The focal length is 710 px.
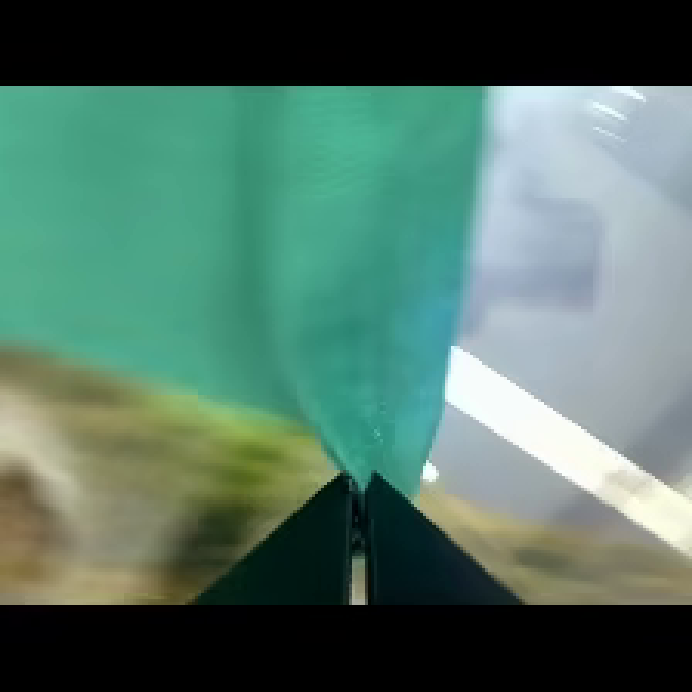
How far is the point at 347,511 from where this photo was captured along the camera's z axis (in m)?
0.141

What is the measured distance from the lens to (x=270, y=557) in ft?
0.387

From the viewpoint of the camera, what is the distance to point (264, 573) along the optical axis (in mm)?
112

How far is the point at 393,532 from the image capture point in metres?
0.128

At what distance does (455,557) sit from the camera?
4.68 inches

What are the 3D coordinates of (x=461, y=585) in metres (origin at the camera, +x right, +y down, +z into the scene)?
(0.025, 0.031, 0.109)

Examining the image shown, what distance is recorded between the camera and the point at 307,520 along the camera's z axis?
0.435 feet

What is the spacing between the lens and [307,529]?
129 mm

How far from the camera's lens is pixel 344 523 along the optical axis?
5.29 inches

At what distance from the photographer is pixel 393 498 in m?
0.145
